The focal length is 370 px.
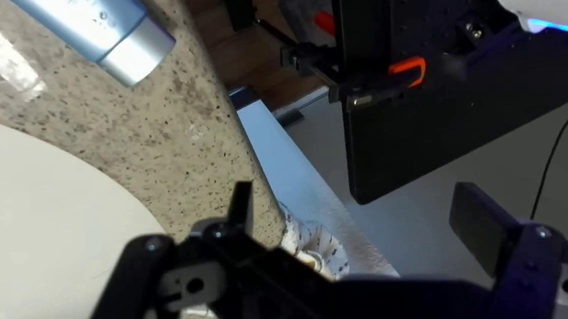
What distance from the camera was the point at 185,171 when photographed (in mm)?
299

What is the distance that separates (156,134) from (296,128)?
1.19 meters

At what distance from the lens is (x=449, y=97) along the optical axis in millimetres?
447

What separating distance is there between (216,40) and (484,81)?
950mm

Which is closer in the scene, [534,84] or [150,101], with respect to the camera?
[150,101]

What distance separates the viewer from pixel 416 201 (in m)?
1.14

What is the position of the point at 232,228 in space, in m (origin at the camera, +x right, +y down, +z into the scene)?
(-0.016, 0.022, 0.117)

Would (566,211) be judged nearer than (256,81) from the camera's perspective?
Yes

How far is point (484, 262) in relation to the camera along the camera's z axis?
0.442 ft

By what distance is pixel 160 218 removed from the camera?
1.041 ft

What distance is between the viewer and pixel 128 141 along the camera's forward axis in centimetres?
26.4

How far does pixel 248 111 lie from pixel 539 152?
0.89 m

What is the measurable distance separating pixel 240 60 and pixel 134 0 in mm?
1141

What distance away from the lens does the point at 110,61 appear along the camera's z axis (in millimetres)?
206

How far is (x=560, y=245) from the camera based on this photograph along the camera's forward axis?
10.9cm

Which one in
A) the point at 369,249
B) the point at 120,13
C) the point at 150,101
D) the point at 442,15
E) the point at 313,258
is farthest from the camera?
the point at 369,249

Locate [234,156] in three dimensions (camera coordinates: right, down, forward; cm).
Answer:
(-4.2, -0.2, 30.9)
